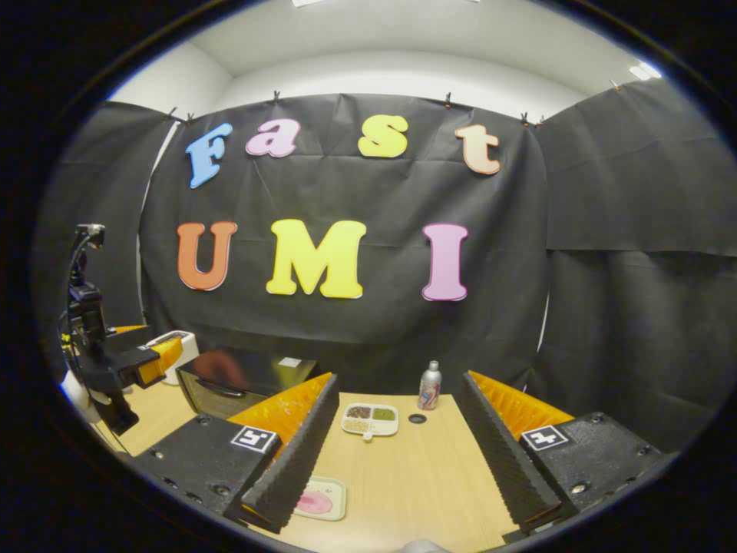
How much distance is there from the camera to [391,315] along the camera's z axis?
83.9 centimetres

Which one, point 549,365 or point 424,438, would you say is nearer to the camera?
point 424,438

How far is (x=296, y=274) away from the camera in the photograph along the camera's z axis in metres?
0.860

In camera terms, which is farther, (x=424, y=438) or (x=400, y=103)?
(x=400, y=103)

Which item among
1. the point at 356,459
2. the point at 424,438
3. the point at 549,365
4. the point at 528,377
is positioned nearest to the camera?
the point at 356,459

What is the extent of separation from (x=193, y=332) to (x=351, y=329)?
2.360 feet

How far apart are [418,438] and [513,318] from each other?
2.021 feet

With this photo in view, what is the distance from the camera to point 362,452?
0.449 m

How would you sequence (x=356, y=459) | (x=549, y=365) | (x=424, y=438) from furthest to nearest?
(x=549, y=365) > (x=424, y=438) > (x=356, y=459)

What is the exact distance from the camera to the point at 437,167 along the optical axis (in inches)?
33.81

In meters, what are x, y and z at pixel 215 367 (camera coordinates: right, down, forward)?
(-0.411, 0.261, 0.505)

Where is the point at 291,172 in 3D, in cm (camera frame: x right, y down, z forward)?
(-32.0, -47.0, 86.6)

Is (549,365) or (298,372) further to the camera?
(549,365)

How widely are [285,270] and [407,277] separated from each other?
436mm

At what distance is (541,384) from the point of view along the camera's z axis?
701 millimetres

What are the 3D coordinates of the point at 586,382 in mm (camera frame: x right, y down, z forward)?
(704, 399, 478)

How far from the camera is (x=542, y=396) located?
2.209 feet

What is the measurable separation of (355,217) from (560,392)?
108.0cm

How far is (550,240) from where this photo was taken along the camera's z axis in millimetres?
779

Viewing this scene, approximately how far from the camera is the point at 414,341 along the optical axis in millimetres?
835

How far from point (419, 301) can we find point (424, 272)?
11.8cm

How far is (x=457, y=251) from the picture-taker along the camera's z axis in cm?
83.0

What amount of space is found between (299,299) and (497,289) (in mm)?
735
